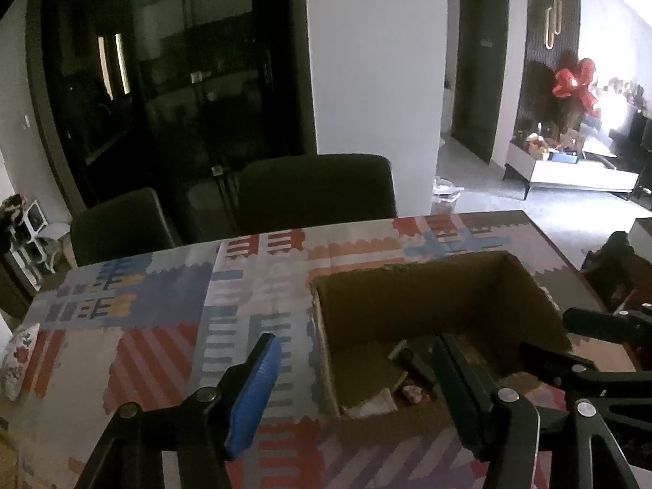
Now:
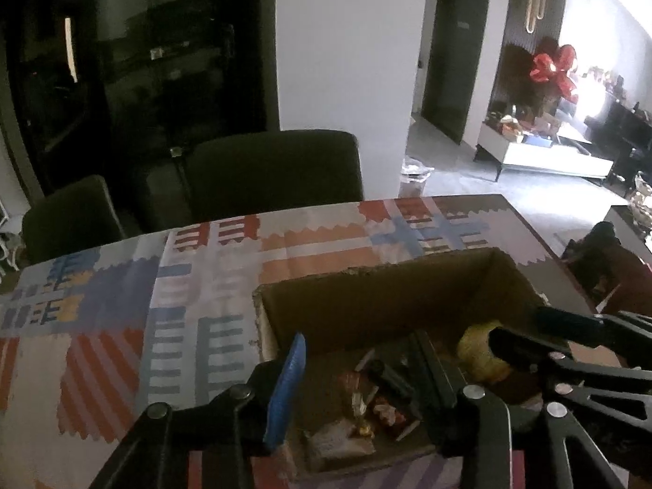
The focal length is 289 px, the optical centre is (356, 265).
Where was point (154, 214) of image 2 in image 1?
[195, 226]
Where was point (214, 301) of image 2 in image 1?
[264, 301]
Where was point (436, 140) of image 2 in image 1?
[466, 160]
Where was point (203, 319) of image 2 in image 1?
[254, 316]
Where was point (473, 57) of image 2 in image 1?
[498, 75]
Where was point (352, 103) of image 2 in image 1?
[384, 127]
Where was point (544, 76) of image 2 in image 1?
[567, 91]
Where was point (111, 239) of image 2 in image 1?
[163, 246]
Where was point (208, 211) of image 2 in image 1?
[254, 225]
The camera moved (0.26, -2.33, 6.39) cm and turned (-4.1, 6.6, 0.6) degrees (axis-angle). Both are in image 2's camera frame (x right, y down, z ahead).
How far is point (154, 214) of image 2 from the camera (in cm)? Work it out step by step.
In image 1: (195, 226)
Lens distortion: too large to triangulate
Depth by eye: about 132.5 cm
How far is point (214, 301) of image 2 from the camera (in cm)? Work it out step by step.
In image 1: (264, 301)
Lens distortion: too large to triangulate
Depth by eye: about 38.3 cm
